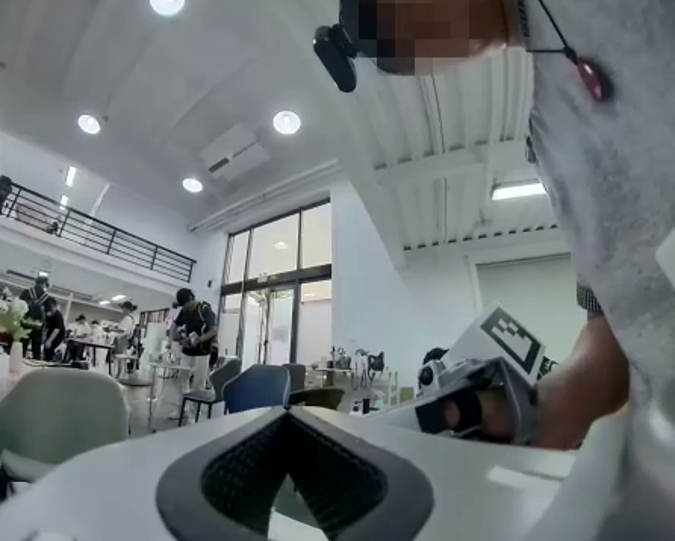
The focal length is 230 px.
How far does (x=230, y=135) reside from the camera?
4.178 meters

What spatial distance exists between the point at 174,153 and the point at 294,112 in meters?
3.175

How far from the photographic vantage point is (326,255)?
15.616ft

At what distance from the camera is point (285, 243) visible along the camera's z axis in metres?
5.345

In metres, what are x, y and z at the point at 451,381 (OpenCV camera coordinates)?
(0.093, 0.083, 0.165)

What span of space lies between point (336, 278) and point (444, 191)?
2.314 metres

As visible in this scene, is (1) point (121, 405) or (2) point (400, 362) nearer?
(1) point (121, 405)

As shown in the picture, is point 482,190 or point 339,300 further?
point 339,300

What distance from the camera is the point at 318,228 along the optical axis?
510.5cm

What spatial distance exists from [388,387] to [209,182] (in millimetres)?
6227

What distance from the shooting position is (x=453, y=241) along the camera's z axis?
362.5 cm

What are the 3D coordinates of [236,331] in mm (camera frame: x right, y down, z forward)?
(-2402, 1456, 5009)

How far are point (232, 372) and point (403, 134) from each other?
2.549m

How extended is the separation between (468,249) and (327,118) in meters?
3.061

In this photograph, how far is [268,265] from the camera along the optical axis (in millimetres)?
5298

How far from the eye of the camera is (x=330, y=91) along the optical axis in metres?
1.264

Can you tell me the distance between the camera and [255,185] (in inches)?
219.25

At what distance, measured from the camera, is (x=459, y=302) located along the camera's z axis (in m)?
3.377

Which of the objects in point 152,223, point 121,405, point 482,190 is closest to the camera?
point 121,405

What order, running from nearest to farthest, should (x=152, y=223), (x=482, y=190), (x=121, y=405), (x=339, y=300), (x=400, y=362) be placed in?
(x=121, y=405), (x=482, y=190), (x=400, y=362), (x=339, y=300), (x=152, y=223)

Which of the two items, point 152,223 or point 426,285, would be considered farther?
point 152,223

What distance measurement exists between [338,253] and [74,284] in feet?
21.669

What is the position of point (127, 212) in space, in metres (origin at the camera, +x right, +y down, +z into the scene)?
(-5.445, -1.744, 4.491)
